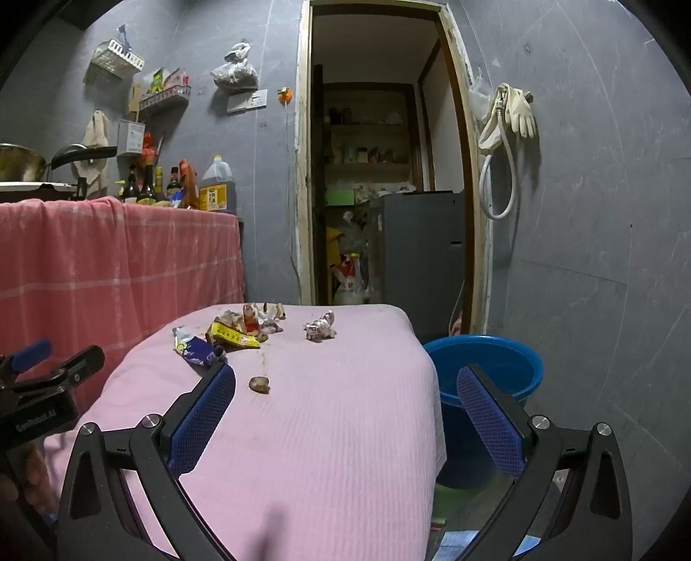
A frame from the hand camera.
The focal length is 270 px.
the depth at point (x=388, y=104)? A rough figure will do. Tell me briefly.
2.0m from the camera.
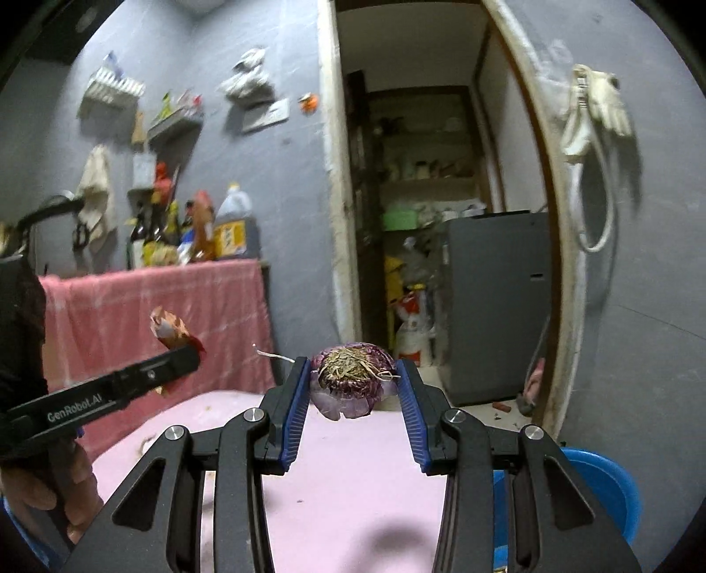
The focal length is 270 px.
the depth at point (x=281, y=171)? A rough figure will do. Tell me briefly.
0.8m from the camera.
